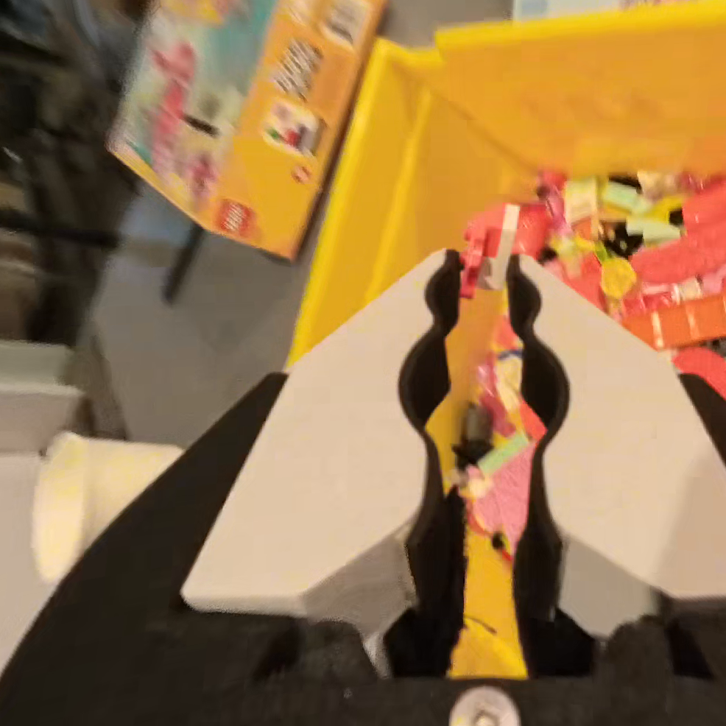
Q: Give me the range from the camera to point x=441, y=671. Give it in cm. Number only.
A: 26.9
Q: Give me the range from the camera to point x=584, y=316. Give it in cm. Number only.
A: 10.3
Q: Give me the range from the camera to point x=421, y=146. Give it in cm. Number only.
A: 24.1
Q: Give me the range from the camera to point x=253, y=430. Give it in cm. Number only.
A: 9.1
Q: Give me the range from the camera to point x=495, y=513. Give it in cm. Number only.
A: 27.6
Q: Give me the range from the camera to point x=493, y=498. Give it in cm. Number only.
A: 27.8
